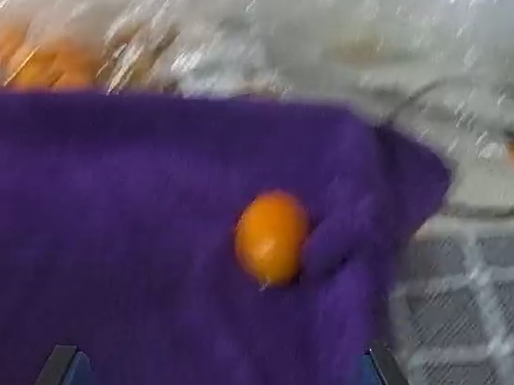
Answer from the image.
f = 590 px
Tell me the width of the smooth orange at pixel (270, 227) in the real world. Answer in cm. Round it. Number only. 3
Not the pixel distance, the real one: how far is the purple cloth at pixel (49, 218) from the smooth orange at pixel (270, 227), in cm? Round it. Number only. 12
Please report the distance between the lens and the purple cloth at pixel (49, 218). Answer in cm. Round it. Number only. 30
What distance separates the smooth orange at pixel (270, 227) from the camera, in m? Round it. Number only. 0.26
